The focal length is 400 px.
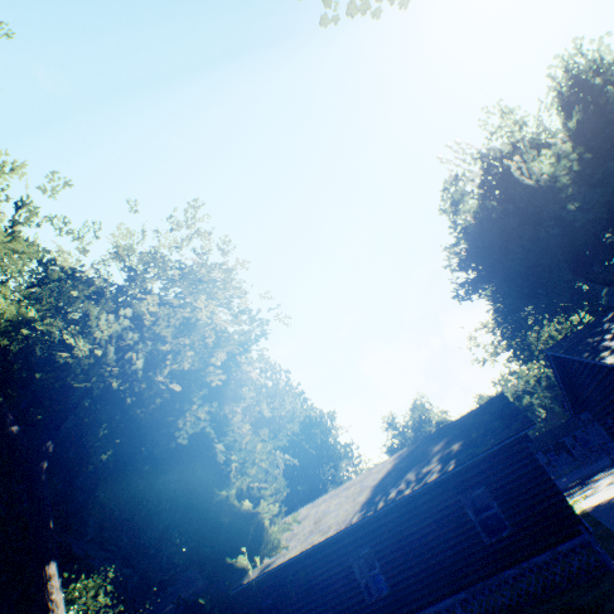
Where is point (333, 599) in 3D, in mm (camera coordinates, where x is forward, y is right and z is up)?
(15780, 1027, -11371)

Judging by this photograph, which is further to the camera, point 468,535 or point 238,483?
point 238,483

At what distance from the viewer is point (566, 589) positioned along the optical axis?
12.8 metres

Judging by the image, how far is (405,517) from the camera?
51.0ft

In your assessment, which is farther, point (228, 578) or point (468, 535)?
point (228, 578)

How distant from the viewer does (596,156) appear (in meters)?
22.6

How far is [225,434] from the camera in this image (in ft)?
64.9

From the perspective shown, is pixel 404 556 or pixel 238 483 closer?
pixel 404 556

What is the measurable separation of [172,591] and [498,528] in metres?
18.4

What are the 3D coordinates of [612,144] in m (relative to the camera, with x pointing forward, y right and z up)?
(21.19, 16.21, 8.65)

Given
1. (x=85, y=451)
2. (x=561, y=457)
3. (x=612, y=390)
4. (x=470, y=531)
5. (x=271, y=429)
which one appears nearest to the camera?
(x=612, y=390)

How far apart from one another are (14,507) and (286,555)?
10.5 meters

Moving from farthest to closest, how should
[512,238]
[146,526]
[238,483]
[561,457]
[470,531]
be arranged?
[561,457] → [512,238] → [238,483] → [146,526] → [470,531]

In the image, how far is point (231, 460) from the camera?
19728 mm

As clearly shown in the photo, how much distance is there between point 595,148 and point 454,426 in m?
17.4

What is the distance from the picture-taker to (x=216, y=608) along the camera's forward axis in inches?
625

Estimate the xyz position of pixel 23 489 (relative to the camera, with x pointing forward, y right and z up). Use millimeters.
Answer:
(16735, -11637, -7489)

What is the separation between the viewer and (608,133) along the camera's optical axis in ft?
71.3

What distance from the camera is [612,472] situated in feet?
116

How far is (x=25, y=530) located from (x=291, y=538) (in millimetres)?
10440

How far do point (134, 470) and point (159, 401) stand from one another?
10.3 metres

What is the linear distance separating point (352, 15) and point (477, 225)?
22.7 m

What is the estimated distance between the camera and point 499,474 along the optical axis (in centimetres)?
1458
